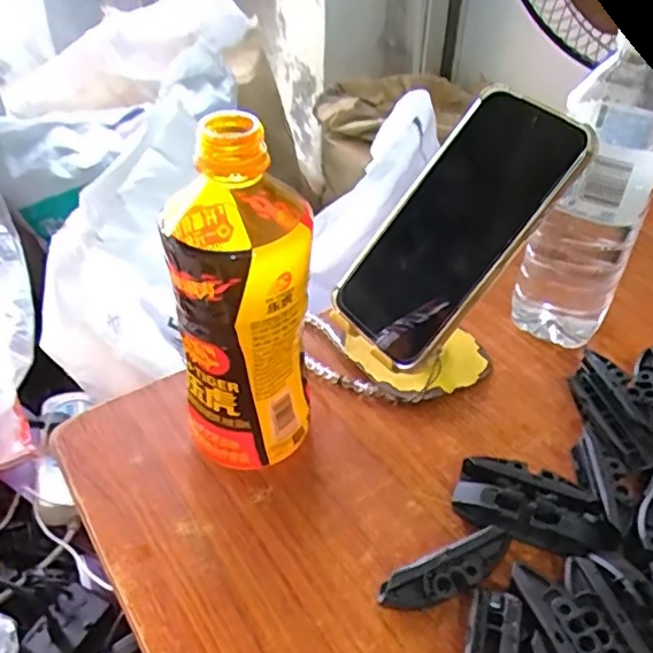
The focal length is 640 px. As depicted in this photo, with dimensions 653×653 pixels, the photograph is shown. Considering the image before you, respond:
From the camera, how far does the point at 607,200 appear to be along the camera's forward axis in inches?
14.92

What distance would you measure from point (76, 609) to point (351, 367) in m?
0.370

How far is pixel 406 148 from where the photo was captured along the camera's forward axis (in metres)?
0.647

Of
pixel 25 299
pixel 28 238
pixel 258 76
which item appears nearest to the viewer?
pixel 25 299

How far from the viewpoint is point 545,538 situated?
332mm

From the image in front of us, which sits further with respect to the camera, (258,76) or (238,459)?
(258,76)

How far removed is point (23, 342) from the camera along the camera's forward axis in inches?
29.02

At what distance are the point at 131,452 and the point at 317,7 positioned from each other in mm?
1370

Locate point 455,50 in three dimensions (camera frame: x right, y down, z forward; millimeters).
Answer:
(277, -592, 1378)

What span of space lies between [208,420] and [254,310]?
87mm

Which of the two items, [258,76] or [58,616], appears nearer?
[58,616]

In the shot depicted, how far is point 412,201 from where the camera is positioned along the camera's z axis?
0.406m

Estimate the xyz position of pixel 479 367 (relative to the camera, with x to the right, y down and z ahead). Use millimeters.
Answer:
(103, 27, 430)

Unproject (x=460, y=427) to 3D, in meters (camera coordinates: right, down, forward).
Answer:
(0.083, 0.062, 0.398)

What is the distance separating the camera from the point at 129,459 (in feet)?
1.219

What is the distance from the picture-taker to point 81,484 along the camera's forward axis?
35.8cm

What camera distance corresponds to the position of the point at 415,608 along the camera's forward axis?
0.300m

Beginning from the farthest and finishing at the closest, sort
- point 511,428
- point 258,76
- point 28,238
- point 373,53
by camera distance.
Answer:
1. point 373,53
2. point 258,76
3. point 28,238
4. point 511,428

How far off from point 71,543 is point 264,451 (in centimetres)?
42.2

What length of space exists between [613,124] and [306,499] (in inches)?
12.04

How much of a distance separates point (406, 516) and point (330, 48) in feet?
4.615

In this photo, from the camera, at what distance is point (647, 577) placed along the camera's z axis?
305 millimetres

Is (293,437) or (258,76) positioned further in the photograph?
(258,76)
